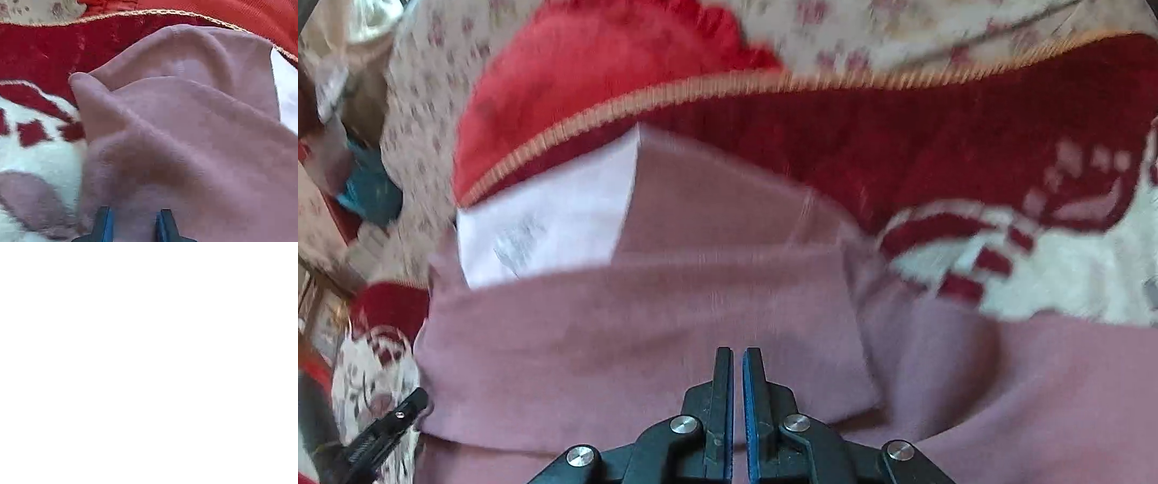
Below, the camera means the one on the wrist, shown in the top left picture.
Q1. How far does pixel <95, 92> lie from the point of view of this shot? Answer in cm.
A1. Roughly 16.0 cm

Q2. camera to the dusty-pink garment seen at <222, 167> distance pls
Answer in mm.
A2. Roughly 155 mm

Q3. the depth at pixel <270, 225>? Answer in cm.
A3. Roughly 15.8 cm

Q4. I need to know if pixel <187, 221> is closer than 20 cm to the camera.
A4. Yes

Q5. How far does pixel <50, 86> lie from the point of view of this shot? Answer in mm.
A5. Roughly 204 mm

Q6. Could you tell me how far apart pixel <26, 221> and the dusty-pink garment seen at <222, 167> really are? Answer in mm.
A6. Roughly 115 mm

